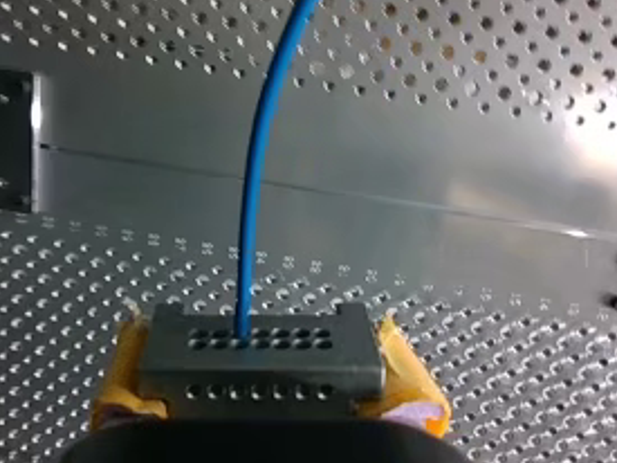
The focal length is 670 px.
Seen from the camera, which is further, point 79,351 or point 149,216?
point 79,351

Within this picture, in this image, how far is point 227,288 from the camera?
0.495 m

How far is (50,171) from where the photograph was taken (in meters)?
0.474

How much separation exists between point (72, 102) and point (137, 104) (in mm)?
46

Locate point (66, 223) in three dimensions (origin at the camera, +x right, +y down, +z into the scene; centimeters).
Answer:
(-17.8, -0.6, 48.4)

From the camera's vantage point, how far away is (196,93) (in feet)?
1.493

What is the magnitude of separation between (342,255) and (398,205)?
5.2 cm

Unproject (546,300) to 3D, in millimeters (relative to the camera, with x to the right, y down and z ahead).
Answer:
(165, 48, 487)

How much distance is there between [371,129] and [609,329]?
21.7 cm

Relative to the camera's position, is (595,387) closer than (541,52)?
No

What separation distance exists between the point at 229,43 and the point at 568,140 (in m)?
0.228

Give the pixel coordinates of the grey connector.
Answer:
(265, 340)

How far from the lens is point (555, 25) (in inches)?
17.20

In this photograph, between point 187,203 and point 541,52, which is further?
point 187,203

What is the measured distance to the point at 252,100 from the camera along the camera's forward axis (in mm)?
455

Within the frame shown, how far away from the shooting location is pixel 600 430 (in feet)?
1.682

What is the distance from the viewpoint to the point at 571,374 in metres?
0.501

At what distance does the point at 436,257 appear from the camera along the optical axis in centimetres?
48.1
